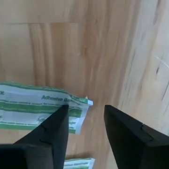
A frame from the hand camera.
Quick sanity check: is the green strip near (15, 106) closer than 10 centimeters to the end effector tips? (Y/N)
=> Y
